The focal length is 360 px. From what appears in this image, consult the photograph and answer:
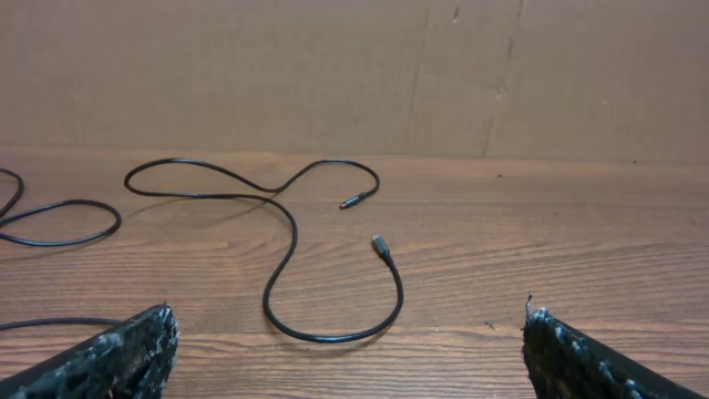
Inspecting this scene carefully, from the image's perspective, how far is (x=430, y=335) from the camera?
303 mm

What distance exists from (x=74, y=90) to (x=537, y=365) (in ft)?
2.263

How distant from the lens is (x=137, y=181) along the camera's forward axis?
49.9cm

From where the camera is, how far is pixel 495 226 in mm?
456

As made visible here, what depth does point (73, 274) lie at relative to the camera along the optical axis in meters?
0.337

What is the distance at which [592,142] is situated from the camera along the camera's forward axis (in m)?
0.656

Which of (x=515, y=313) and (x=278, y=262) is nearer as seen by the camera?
(x=515, y=313)

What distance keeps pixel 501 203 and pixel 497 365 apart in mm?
276

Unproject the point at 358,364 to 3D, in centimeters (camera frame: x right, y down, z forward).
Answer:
(0.2, 12.6, 27.6)

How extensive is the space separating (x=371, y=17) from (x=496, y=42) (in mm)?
202

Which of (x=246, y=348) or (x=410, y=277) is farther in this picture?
(x=410, y=277)

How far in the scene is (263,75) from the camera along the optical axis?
55.6cm

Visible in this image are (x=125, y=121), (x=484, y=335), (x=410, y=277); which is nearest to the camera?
(x=484, y=335)

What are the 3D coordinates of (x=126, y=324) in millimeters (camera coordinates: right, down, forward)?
(-50, 27, 78)

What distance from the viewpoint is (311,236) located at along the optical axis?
41.2 centimetres

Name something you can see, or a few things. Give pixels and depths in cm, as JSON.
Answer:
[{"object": "cardboard wall", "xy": [355, 67], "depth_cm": 56.1}]

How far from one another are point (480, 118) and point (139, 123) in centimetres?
56.4

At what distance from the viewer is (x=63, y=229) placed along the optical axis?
0.394 metres
